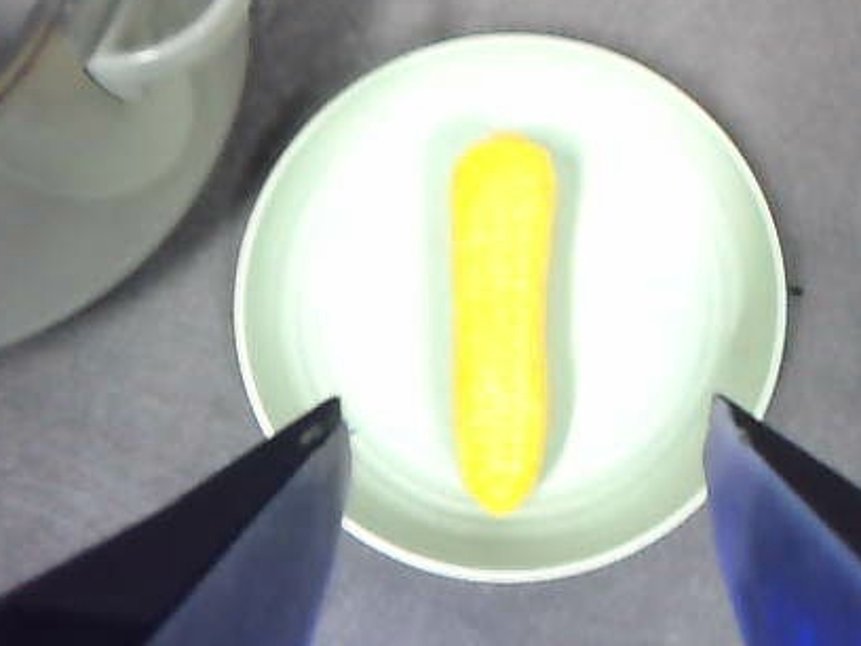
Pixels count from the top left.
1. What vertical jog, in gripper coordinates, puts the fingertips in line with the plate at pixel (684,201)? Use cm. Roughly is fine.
Down by 5 cm
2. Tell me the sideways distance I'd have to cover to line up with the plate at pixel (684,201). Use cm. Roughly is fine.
Right by 6 cm
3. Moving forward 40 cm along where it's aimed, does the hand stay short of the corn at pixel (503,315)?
No
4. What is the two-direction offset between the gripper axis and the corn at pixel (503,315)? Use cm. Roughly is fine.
Left by 1 cm / down by 7 cm
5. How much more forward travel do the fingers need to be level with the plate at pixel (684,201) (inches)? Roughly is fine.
~9 in
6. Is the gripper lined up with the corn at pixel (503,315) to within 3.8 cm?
No
